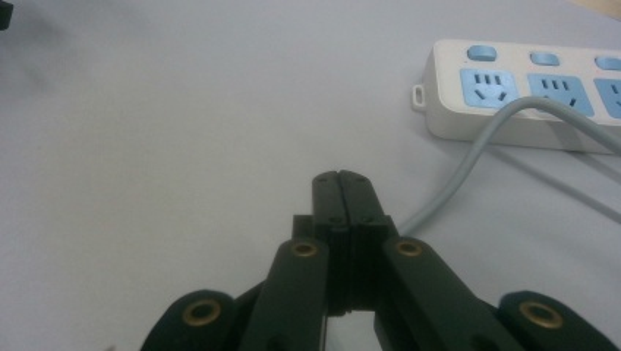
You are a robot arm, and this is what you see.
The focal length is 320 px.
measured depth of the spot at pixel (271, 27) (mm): 279
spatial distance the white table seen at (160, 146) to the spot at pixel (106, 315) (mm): 106
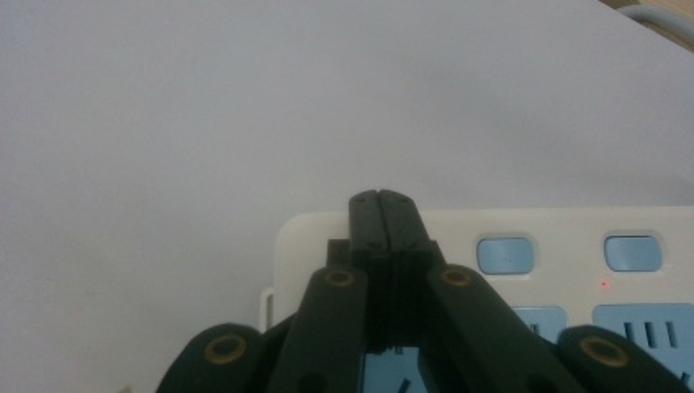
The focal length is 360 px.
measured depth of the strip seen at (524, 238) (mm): 115
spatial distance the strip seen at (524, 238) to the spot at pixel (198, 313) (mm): 122
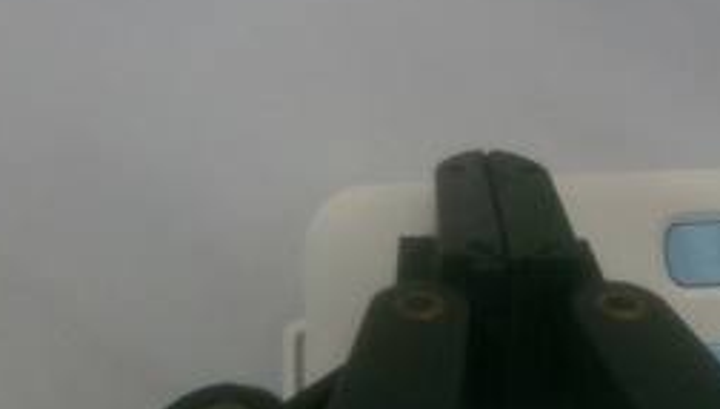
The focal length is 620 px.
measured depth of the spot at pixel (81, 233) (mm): 152
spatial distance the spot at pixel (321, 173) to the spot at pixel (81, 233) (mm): 57
